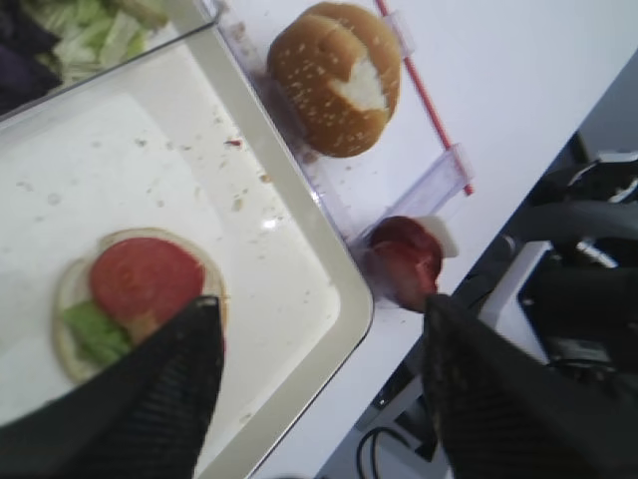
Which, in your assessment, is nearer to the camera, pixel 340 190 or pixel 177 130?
pixel 177 130

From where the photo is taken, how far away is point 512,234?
110.6 centimetres

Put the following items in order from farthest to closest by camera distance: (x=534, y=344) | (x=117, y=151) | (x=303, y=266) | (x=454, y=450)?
(x=534, y=344) → (x=303, y=266) → (x=117, y=151) → (x=454, y=450)

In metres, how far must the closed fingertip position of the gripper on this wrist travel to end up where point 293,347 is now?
0.217

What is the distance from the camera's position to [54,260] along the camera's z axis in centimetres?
24.3

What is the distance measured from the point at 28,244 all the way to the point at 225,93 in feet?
0.458

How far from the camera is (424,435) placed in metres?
0.521

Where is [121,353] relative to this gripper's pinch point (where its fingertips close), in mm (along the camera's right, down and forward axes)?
(-95, 36, 110)

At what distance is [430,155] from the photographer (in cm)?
44.0

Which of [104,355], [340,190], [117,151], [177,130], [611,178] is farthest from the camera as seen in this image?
[611,178]

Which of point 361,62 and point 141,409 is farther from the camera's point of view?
point 361,62

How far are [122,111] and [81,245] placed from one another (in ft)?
0.252

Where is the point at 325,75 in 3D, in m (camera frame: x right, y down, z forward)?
(0.003, -0.080, 0.278)

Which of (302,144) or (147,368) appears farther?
(302,144)

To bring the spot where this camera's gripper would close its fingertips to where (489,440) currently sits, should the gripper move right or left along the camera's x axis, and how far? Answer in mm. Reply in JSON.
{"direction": "right", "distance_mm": 26}

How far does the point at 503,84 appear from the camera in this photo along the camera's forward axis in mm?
525

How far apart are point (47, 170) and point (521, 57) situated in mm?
500

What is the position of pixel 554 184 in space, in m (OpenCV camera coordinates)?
(0.559, -0.077, 1.173)

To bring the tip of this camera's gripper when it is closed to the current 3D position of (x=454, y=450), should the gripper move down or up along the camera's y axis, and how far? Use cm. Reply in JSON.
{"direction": "down", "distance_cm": 1.9}

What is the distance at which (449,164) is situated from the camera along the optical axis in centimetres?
45.0

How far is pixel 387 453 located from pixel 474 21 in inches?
17.57

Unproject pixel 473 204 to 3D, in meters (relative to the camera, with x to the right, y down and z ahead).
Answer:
(0.148, -0.012, 0.473)

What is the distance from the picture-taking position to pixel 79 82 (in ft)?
0.833

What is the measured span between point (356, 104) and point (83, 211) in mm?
158

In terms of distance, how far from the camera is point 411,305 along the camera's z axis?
34.1 centimetres

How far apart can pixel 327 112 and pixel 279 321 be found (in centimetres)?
13.9

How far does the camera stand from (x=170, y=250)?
0.848 feet
